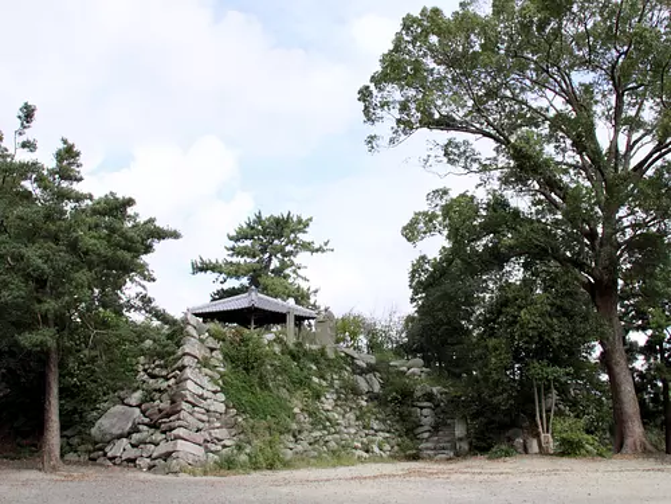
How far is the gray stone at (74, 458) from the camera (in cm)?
1082.8
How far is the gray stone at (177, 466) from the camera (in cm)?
983.6
